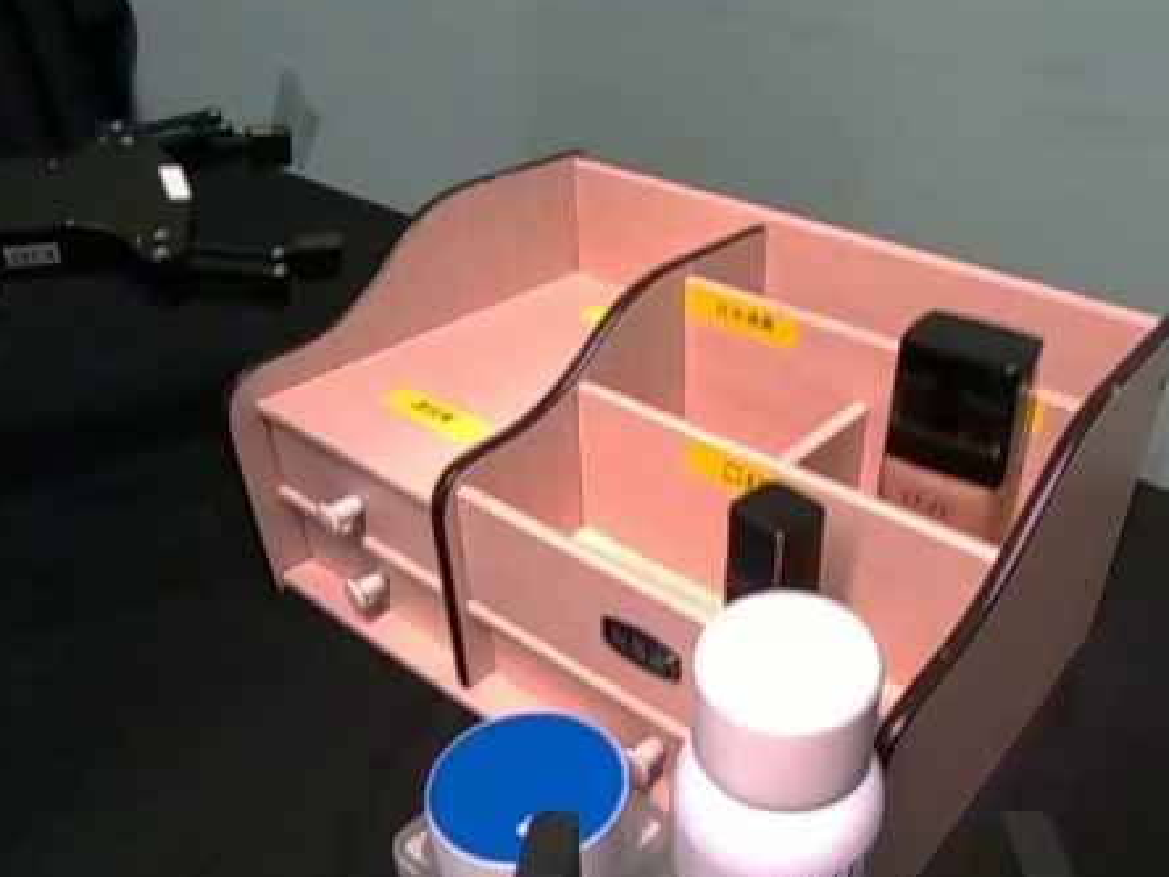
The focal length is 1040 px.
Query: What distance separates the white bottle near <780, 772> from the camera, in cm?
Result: Roughly 18.5 cm.
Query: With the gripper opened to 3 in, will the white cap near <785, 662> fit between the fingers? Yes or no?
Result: Yes
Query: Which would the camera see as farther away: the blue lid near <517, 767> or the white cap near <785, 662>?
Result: The blue lid, it's more distant.
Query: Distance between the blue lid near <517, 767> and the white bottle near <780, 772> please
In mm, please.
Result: Just about 122 mm.
